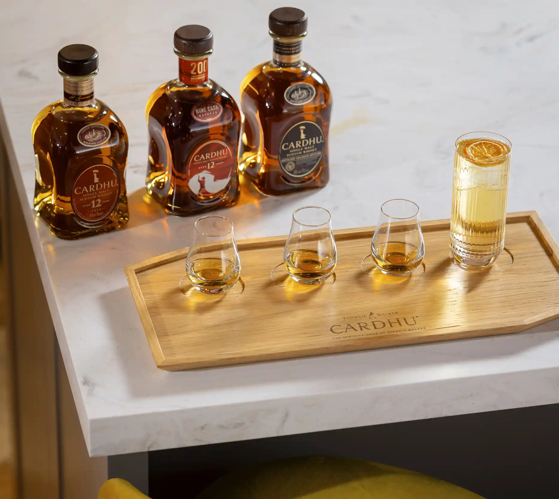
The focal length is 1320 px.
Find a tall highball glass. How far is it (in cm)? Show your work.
Location: (479, 198)
Endpoints: (475, 268), (484, 131)
Size in pixels = √((484 − 475)² + (268 − 131)²) = 137 px
Physical size ≈ 16.1 cm
Distance from the camera = focal length × physical size ÷ size in pixels = 1320 × 16.1 ÷ 137 = 155.1 cm
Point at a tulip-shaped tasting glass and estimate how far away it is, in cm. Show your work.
Location: (213, 256)
Endpoints: (213, 215), (213, 294)
Size in pixels = 294 − 215 = 79 px
Physical size ≈ 9.0 cm
Distance from the camera = focal length × physical size ÷ size in pixels = 1320 × 9.0 ÷ 79 = 150.4 cm
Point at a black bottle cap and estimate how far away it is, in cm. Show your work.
Location: (78, 60)
Endpoints: (58, 59), (98, 60)
Size in pixels = √((98 − 58)² + (60 − 59)²) = 40 px
Physical size ≈ 4.6 cm
Distance from the camera = focal length × physical size ÷ size in pixels = 1320 × 4.6 ÷ 40 = 151.8 cm
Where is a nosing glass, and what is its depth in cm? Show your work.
Location: (399, 218)
Endpoints: (381, 208), (419, 210)
Size in pixels = √((419 − 381)² + (210 − 208)²) = 38 px
Physical size ≈ 4.5 cm
Distance from the camera = focal length × physical size ÷ size in pixels = 1320 × 4.5 ÷ 38 = 156.3 cm
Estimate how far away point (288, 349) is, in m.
1.439
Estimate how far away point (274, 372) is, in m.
1.430
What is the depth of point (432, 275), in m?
1.567
